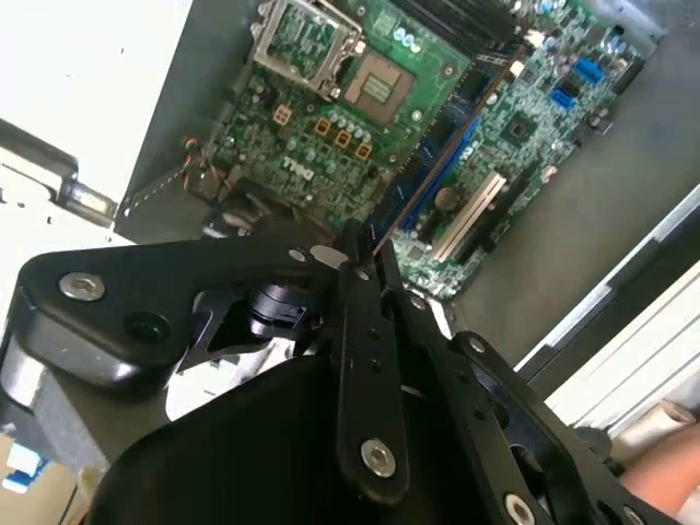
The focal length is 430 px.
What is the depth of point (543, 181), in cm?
35.3
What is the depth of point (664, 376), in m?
0.481
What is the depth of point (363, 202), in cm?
36.7
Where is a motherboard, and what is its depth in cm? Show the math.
Location: (417, 119)
Edge pixels: (259, 20), (553, 176)
Size in the image = √((553 − 259)² + (176 − 20)²) = 333 px
True size ≈ 25.2 cm
Depth = focal length × true size / size in the image = 430 × 25.2 / 333 = 32.5 cm
